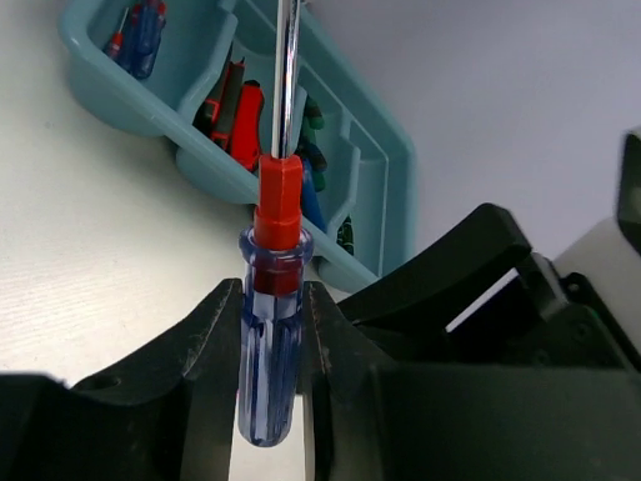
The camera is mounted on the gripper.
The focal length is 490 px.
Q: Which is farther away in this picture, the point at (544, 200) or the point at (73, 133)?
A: The point at (544, 200).
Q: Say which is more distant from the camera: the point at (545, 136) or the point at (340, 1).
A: The point at (340, 1).
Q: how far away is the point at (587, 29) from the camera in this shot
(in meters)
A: Approx. 0.642 m.
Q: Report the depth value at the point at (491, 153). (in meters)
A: Approx. 0.730 m.
